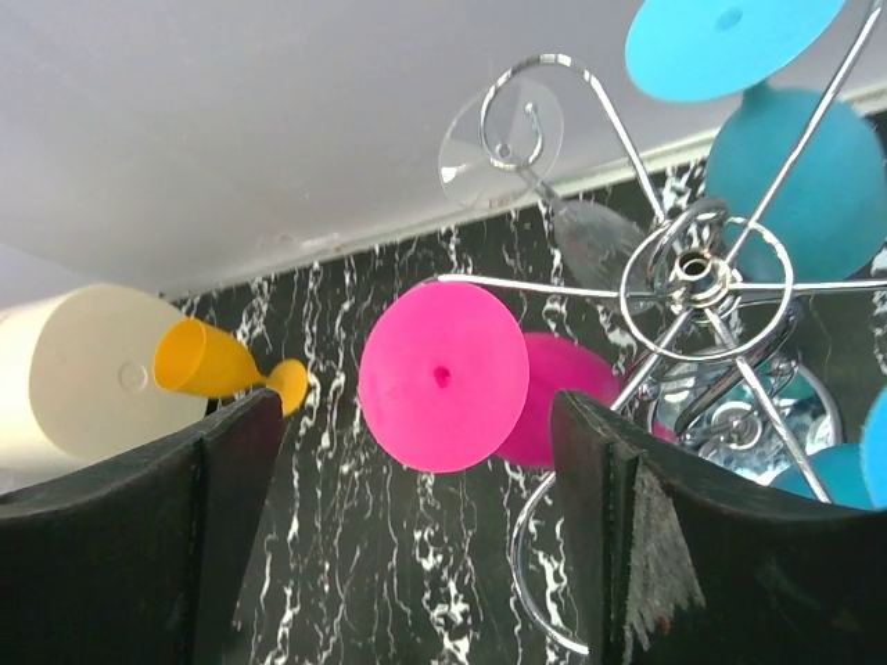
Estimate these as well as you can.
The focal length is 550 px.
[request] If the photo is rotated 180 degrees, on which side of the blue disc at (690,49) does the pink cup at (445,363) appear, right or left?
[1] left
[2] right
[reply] 2
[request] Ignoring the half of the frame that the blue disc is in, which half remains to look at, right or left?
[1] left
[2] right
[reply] 1
